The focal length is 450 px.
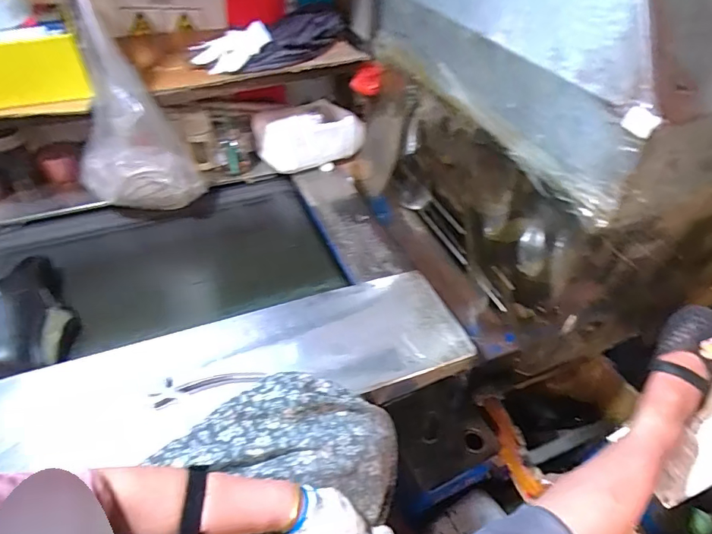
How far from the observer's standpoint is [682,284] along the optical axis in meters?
0.891

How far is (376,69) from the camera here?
1.081 m

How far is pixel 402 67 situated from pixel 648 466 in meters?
0.879

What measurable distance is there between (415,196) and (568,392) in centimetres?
70.6

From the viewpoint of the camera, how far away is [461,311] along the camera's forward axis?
37.92 inches

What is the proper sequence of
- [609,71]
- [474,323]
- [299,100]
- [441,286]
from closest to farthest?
[609,71] < [474,323] < [441,286] < [299,100]

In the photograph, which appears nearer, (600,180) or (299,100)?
(600,180)

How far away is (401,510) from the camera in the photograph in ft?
3.812

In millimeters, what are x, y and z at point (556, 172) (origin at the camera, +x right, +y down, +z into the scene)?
(300, -142, 670)

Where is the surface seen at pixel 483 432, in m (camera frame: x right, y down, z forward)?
(0.325, 0.424, 1.136)

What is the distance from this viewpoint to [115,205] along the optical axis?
103.9 centimetres

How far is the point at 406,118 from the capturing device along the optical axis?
1.115 meters

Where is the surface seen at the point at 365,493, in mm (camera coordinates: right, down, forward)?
(13, 318, 624)

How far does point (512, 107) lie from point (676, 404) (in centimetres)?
53.6

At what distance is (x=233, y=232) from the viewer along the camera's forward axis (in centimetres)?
102.9

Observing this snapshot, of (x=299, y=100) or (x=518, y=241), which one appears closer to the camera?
(x=518, y=241)

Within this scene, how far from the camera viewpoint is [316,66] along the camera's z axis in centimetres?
101.6

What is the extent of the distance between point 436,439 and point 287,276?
0.571 m

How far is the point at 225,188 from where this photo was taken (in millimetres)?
1157

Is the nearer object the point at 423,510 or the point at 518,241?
the point at 518,241

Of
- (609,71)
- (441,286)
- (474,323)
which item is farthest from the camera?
(441,286)

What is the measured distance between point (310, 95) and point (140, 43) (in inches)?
17.45

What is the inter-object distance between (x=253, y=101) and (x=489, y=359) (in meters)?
0.898
